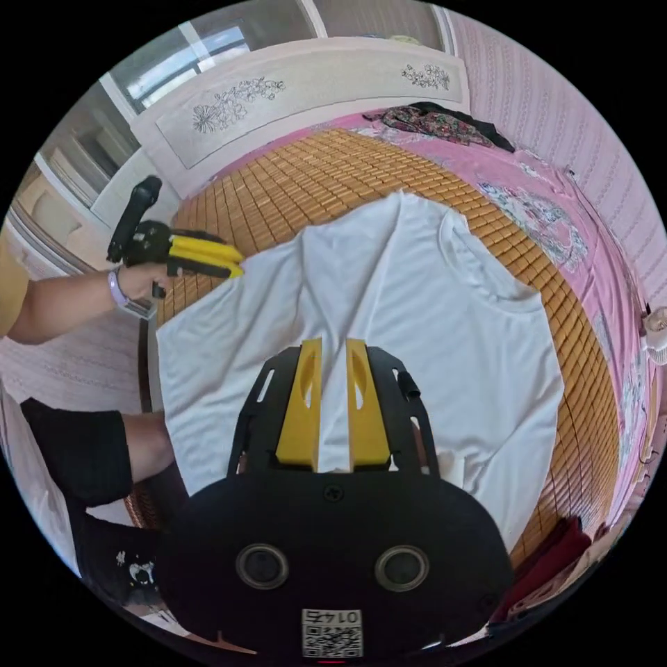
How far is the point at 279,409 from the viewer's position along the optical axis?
0.242 ft

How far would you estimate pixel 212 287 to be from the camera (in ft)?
1.276

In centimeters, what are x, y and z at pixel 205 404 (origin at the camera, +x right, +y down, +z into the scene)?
(-23.9, 11.7, 30.3)

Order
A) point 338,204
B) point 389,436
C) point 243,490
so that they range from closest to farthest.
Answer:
point 243,490, point 389,436, point 338,204

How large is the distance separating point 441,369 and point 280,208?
20.72 inches

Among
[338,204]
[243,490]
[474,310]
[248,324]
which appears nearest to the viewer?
[243,490]

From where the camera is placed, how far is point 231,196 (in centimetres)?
53.0

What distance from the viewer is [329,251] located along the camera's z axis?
0.346 m

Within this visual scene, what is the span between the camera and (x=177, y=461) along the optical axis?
28.1 cm

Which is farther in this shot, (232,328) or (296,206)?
(296,206)

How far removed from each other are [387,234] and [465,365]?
0.906 ft

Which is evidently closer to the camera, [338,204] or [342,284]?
[342,284]

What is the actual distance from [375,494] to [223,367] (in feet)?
1.131

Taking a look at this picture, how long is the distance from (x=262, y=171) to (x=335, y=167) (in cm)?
31.5

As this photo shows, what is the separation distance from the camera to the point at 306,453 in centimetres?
5.9

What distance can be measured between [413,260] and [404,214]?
0.405 feet

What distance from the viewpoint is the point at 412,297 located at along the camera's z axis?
30.1 centimetres

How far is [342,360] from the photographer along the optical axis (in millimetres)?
286

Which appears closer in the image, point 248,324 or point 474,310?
point 474,310

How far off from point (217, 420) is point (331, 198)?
54.4 centimetres

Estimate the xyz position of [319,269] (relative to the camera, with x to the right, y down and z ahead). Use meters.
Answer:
(-0.026, -0.128, 0.333)

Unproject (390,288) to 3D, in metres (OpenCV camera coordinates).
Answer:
(0.094, -0.088, 0.312)

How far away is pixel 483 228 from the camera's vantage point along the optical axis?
0.314 metres
